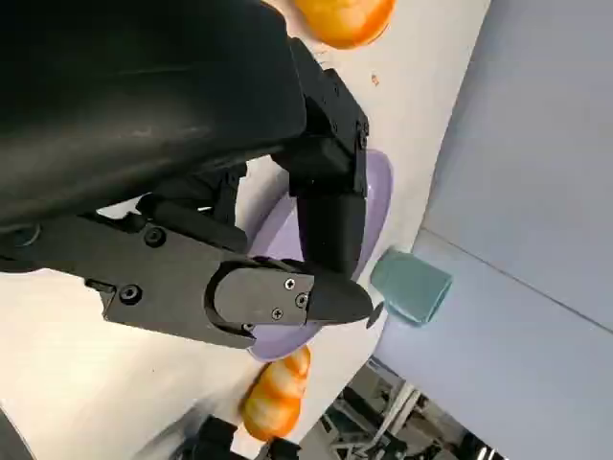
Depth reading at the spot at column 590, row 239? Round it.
Approx. 45 cm.
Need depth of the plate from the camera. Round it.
Approx. 36 cm.
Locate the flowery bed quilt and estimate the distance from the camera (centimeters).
I can't tell, because I don't see any flowery bed quilt.
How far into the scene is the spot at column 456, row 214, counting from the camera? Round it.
Approx. 56 cm.
